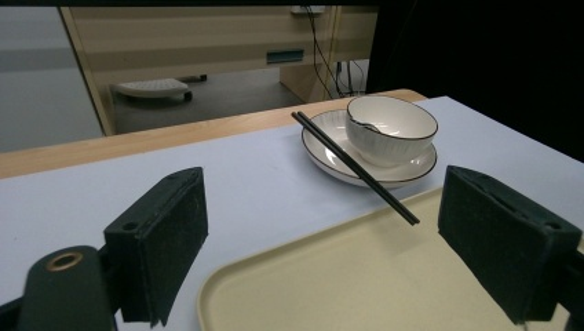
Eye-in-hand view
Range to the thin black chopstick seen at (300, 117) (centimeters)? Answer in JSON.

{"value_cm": 42.2}

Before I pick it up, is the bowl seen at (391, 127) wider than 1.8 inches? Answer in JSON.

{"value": true}

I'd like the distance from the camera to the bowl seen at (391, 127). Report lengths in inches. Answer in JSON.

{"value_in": 16.5}

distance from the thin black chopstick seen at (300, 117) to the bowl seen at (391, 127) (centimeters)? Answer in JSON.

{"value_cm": 12.8}

